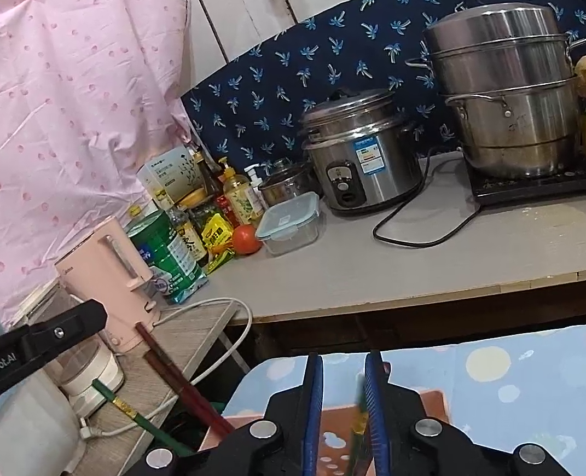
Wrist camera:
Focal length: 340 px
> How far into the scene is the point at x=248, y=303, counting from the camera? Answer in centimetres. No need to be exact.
64 centimetres
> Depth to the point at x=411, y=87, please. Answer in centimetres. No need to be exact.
84 centimetres
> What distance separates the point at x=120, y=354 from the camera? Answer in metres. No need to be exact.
0.62 metres
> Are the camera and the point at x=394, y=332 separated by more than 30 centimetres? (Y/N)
Y
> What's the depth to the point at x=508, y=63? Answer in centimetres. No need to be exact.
41 centimetres
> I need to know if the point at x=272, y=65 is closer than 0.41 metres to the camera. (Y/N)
N
